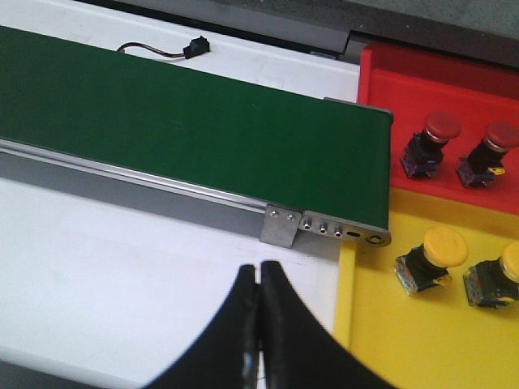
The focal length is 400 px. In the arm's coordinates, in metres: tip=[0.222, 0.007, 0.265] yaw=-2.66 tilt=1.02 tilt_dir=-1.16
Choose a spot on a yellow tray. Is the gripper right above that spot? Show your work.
Yellow tray: pixel (405, 341)
Going straight down, the gripper lands: below the image
Error right in the image ~ 0.152 m
Error up in the image ~ 0.062 m
Image right, in the arm's axes = (cos(yaw), sin(yaw)) = (cos(-2.66), sin(-2.66)) = (-0.886, -0.463)
Image up, in the arm's axes = (-sin(yaw), cos(yaw)) = (0.463, -0.886)
Move = error right * image right + error up * image up = 0.152 * (-0.886, -0.463) + 0.062 * (0.463, -0.886) = (-0.106, -0.125) m
Target = tip + move = (0.222, 0.007) + (-0.106, -0.125) = (0.116, -0.118) m
Length of the move = sqrt((-0.106)**2 + (-0.125)**2) = 0.164 m
Lined up (within 0.02 m)? 0.164 >= 0.02, so no
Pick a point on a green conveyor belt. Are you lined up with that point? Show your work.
Green conveyor belt: pixel (179, 121)
Going straight down, the gripper lands: below the image
Error right in the image ~ -0.064 m
Error up in the image ~ 0.248 m
Image right, in the arm's axes = (cos(yaw), sin(yaw)) = (cos(-2.66), sin(-2.66)) = (-0.886, -0.463)
Image up, in the arm's axes = (-sin(yaw), cos(yaw)) = (0.463, -0.886)
Move = error right * image right + error up * image up = -0.064 * (-0.886, -0.463) + 0.248 * (0.463, -0.886) = (0.172, -0.190) m
Target = tip + move = (0.222, 0.007) + (0.172, -0.190) = (0.394, -0.183) m
Length of the move = sqrt(0.172**2 + (-0.190)**2) = 0.256 m
Lined up (within 0.02 m)? 0.256 >= 0.02, so no
